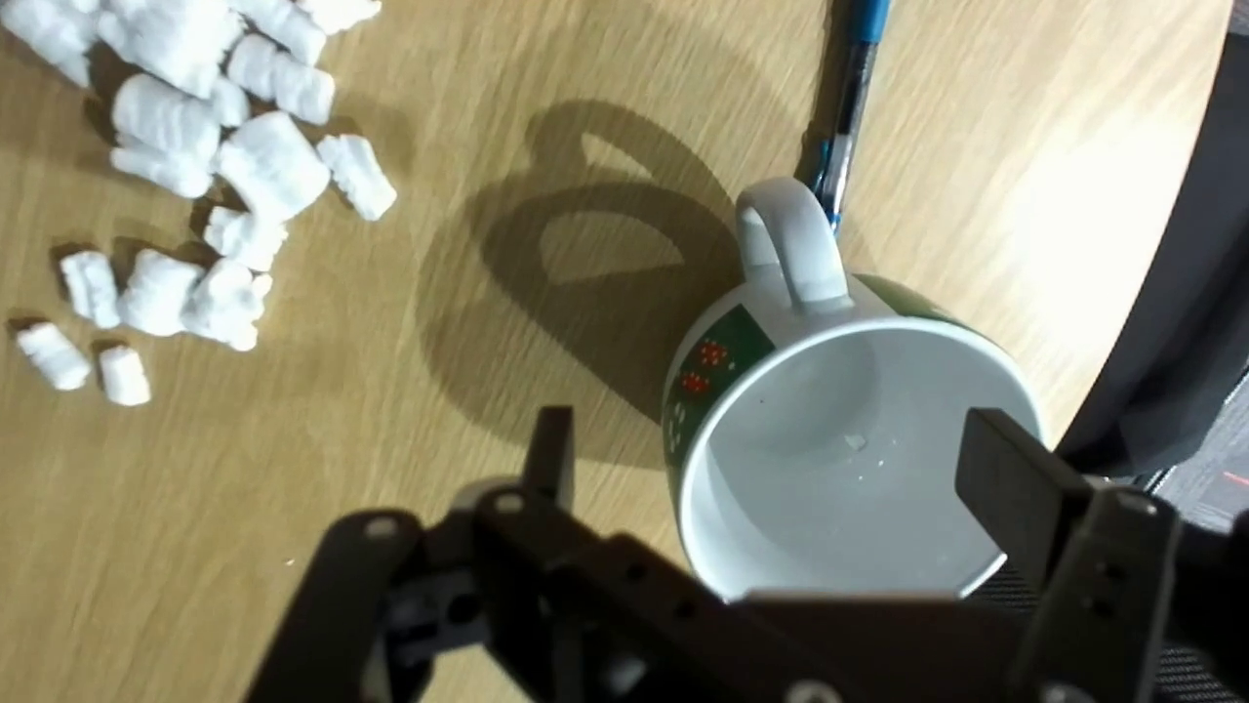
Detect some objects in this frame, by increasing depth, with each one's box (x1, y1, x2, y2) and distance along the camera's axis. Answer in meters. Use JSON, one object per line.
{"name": "white foam packing peanut", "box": [96, 0, 245, 100], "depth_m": 0.217}
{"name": "white foam packing peanut", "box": [226, 34, 336, 125], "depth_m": 0.228}
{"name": "white foam packing peanut", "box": [111, 74, 222, 164], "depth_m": 0.229}
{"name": "white foam packing peanut", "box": [210, 77, 251, 127], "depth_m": 0.229}
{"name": "white foam packing peanut", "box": [109, 133, 213, 199], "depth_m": 0.237}
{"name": "white foam packing peanut", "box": [217, 112, 330, 223], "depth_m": 0.238}
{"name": "white foam packing peanut", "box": [316, 135, 397, 222], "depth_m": 0.243}
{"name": "white foam packing peanut", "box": [204, 206, 288, 271], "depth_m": 0.249}
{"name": "white foam packing peanut", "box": [119, 250, 204, 337], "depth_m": 0.251}
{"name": "white foam packing peanut", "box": [60, 250, 121, 329], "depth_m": 0.251}
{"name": "white foam packing peanut", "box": [183, 259, 271, 352], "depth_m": 0.251}
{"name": "white foam packing peanut", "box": [16, 322, 91, 391], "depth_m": 0.261}
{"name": "blue pen", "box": [812, 0, 889, 232], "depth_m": 0.269}
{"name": "white foam packing peanut", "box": [99, 346, 151, 406], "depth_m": 0.270}
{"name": "white mug", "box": [662, 179, 1044, 599], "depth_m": 0.309}

